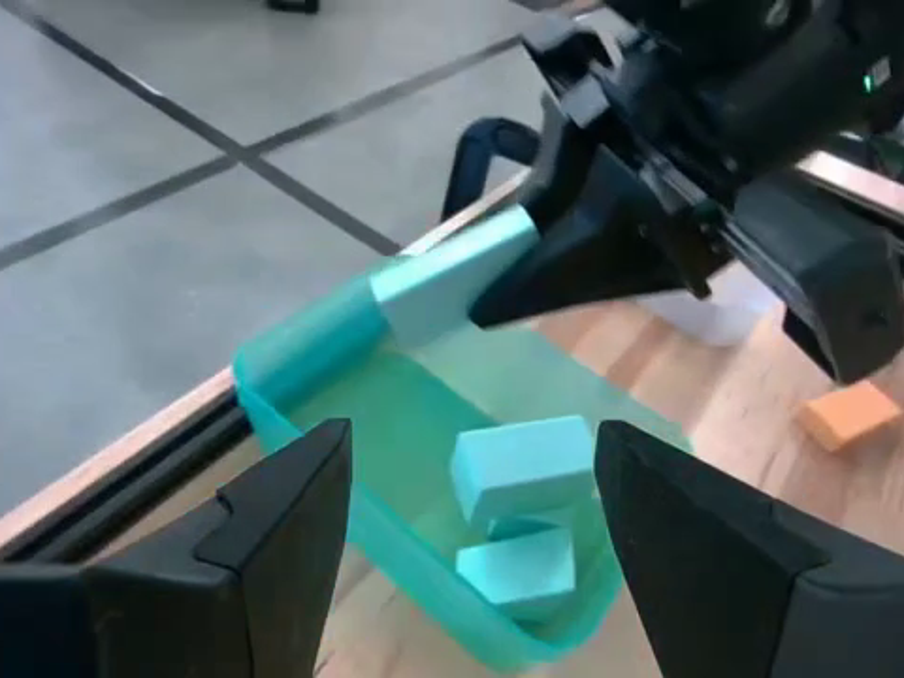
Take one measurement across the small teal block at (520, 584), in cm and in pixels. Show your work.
True span: about 3.4 cm
Opposite edges: (511, 540), (528, 621)
Apparent span = sqrt((528 - 511)^2 + (621 - 540)^2) = 83 px
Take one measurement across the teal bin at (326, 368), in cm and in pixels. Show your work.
True span: about 13.4 cm
Opposite edges: (371, 559), (523, 330)
Apparent span = sqrt((523 - 371)^2 + (559 - 330)^2) = 275 px
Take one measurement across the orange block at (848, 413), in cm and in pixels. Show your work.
True span: about 3.1 cm
Opposite edges: (837, 390), (860, 437)
Apparent span = sqrt((860 - 837)^2 + (437 - 390)^2) = 52 px
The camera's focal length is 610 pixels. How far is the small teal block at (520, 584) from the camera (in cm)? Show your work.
Depth = focal length * true span / apparent span = 610 * 3.4 / 83 = 25.0 cm
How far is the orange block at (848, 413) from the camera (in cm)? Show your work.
Depth = focal length * true span / apparent span = 610 * 3.1 / 52 = 36.4 cm
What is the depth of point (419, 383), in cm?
35.7
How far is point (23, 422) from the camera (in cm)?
121.5
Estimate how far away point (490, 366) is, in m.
0.342
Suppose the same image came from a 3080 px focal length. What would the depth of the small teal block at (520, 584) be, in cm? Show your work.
Depth = focal length * true span / apparent span = 3080 * 3.4 / 83 = 126.2 cm
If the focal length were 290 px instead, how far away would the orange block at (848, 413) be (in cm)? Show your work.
Depth = focal length * true span / apparent span = 290 * 3.1 / 52 = 17.3 cm
